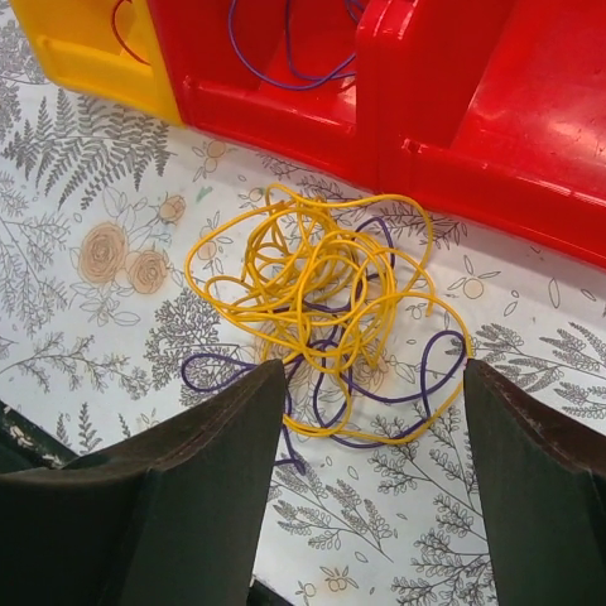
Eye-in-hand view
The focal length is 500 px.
Prompt: which way to nudge the arm for the yellow bin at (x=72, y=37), left or right
Response: Left

Prompt: how far do the fingers have to go forward to get to the yellow bin
Response: 22.8 centimeters

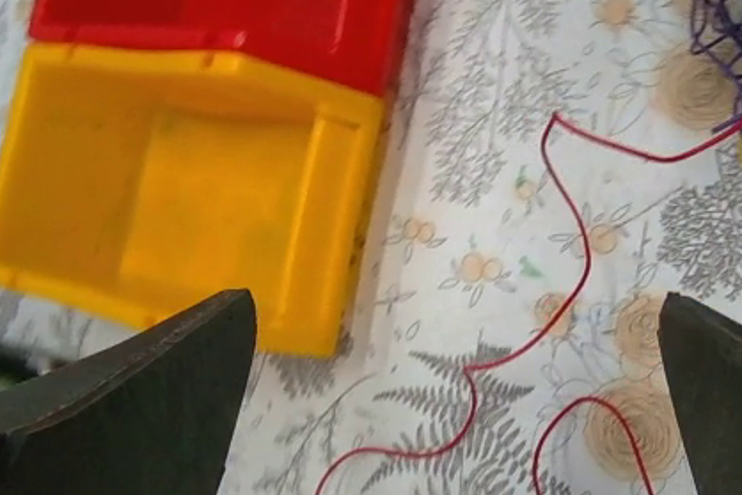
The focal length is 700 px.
Prompt: which way to nudge the arm for the yellow bin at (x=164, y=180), left or right
Response: Left

Prompt: how far do the fingers have to go forward to get to the yellow bin
Response: 19.2 centimeters

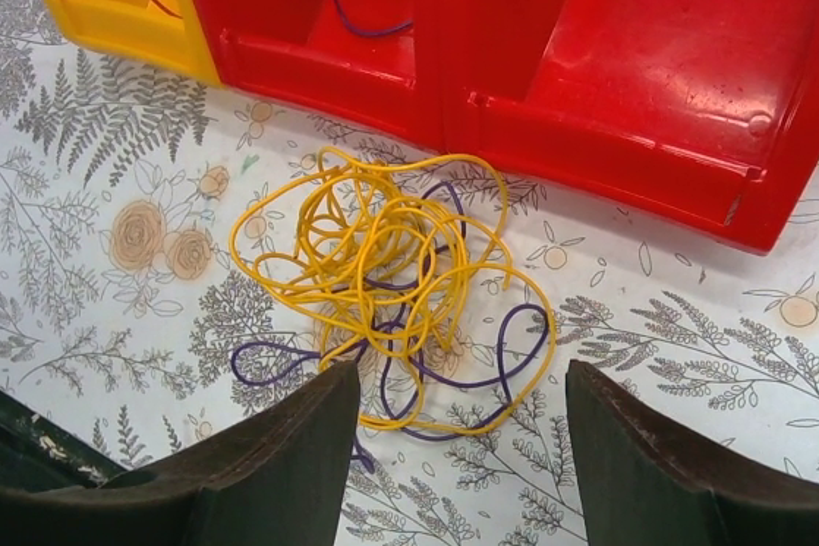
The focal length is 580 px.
Prompt: which way to nudge the arm for the yellow bin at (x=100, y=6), left or right
Response: Left

Prompt: how far do the fingers have to go forward to get to the yellow bin
Response: 20.5 centimeters

